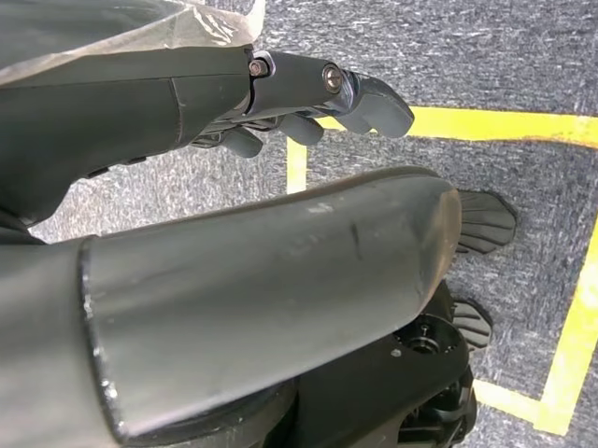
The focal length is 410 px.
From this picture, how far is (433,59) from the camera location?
1.821 ft

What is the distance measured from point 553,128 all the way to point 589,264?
0.182 meters

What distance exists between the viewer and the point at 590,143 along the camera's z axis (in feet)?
1.579

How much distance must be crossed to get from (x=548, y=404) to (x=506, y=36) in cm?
52.8

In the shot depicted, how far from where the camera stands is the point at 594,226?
50.1 centimetres

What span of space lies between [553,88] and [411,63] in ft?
0.601

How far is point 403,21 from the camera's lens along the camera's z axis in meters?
0.560

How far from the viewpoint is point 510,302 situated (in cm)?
58.5

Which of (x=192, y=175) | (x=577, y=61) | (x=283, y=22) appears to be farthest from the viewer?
(x=192, y=175)

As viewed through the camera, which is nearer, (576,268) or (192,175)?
(576,268)

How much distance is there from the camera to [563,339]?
1.835 feet

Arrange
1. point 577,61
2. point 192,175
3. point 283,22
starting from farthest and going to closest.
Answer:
point 192,175 > point 283,22 > point 577,61

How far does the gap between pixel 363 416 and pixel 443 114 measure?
48.5 centimetres

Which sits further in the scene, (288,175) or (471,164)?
(288,175)

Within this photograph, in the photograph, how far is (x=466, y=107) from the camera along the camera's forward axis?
0.551 m

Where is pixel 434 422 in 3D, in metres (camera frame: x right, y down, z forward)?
(0.077, 0.113, 0.228)

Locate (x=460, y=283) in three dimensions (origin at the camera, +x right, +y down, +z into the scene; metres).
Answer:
(0.246, 0.091, 0.616)

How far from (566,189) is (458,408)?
0.400 m

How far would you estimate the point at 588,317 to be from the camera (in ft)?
1.755

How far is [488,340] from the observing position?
2.007ft

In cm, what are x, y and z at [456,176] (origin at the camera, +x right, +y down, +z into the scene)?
(22.7, -6.8, 58.3)

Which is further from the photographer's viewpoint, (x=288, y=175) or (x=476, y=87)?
(x=288, y=175)

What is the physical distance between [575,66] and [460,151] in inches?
6.38
